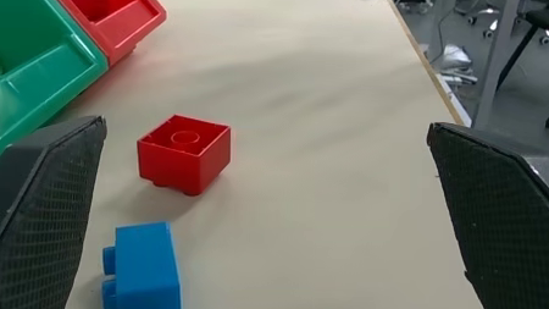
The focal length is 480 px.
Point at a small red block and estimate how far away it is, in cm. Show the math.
Location: (187, 152)
Edges: (138, 145), (227, 164)
Size in pixels = sqrt((227 - 138)**2 + (164 - 145)**2) = 91 px
True size ~ 4.3 cm
Depth = focal length * true size / size in pixels = 480 * 4.3 / 91 = 22.7 cm
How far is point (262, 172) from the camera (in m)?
0.238
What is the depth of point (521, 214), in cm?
7.1
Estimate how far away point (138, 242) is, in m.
0.163
